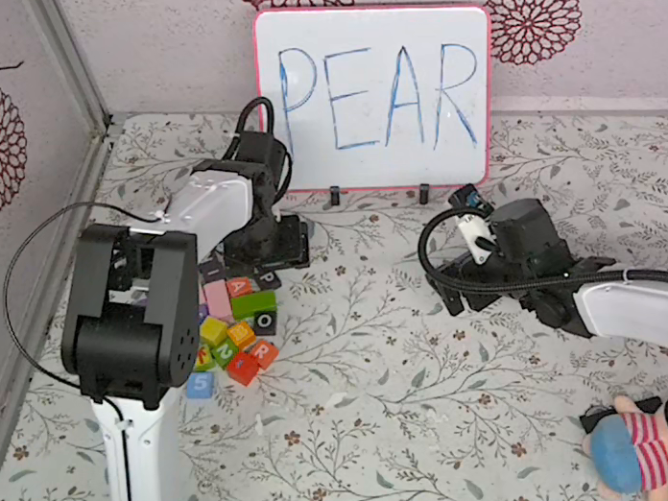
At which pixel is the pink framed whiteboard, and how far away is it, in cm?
(365, 99), 107.0 cm
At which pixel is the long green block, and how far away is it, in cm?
(245, 306), 99.5 cm
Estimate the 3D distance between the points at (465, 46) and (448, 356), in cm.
44.9
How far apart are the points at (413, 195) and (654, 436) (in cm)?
49.4
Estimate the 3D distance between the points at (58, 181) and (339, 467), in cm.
65.9
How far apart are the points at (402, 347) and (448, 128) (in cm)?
33.8
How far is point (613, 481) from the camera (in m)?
0.81
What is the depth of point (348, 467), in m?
0.86
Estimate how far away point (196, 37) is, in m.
1.16
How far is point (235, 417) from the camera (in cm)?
90.3
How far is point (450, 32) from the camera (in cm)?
106.1
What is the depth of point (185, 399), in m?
0.92
